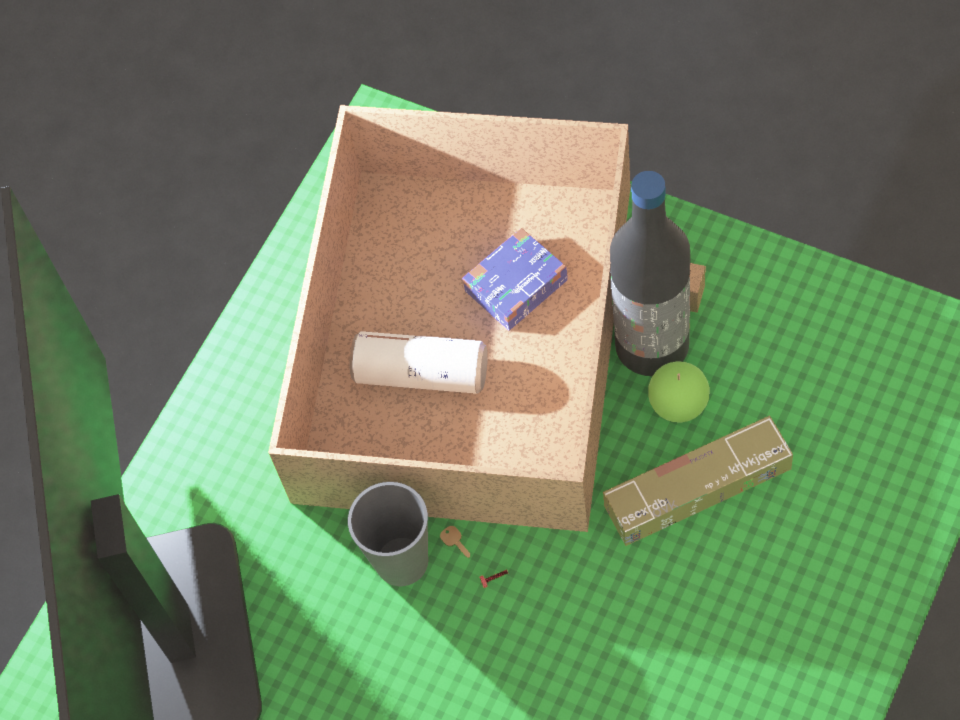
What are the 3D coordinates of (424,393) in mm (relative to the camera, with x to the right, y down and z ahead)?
(-57, 34, 2009)

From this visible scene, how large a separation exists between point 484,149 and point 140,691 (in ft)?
2.26

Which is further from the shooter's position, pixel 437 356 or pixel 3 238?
pixel 3 238

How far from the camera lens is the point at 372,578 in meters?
1.92

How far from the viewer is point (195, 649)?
1.90 meters

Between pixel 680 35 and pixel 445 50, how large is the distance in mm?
389

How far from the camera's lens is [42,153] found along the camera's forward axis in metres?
3.23

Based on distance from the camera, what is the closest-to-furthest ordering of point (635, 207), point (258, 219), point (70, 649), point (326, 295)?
point (70, 649)
point (635, 207)
point (326, 295)
point (258, 219)

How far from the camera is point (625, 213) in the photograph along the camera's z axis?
2066 mm

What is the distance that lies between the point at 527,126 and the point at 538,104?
1.19 meters

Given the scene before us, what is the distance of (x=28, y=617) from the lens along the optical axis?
9.359 ft

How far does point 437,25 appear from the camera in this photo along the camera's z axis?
328.3 centimetres

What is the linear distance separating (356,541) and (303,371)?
21.0 centimetres

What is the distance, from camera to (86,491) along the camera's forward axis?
167.7cm

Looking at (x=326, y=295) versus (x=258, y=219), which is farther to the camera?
(x=258, y=219)

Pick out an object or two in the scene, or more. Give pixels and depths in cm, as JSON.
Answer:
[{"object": "cup", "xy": [390, 530], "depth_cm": 192.0}, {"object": "box", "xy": [697, 480], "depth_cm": 190.1}]

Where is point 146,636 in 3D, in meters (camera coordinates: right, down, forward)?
(-0.324, 0.268, 1.905)

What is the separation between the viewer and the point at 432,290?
2.06 meters
